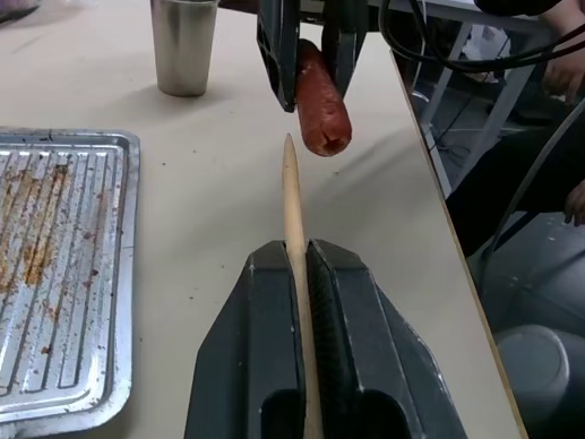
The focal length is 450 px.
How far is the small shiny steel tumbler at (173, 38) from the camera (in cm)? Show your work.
Physical span ≈ 5.1 cm
Opposite edges: (153, 36), (211, 44)
Span in the image = √((211 − 153)² + (44 − 36)²) = 59 px
Depth = focal length × physical span ÷ span in the image = 450 × 5.1 ÷ 59 = 38.9 cm
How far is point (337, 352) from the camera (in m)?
0.065
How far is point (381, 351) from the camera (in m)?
0.064
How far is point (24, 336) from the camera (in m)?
0.197
